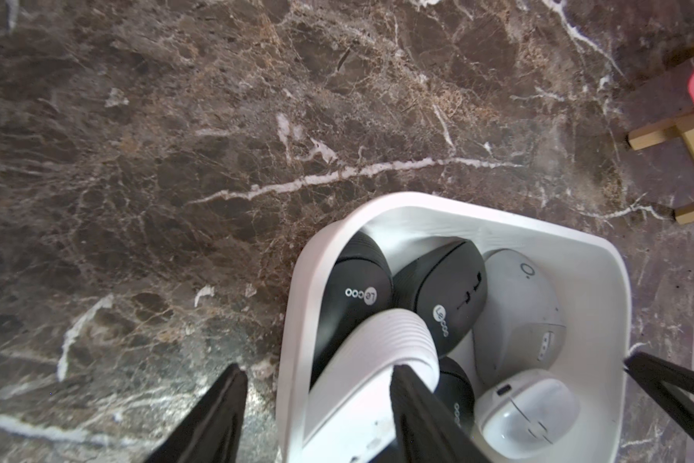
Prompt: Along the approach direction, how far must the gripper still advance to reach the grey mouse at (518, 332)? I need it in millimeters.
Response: 73 millimeters.

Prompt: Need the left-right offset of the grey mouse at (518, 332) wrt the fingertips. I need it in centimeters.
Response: 14 centimeters to the right.

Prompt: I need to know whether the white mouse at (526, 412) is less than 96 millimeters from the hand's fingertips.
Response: No.

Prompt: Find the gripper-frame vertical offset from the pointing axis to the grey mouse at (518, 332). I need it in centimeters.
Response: 6 centimeters down.

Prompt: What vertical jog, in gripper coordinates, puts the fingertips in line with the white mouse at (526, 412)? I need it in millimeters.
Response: 76 millimeters down.

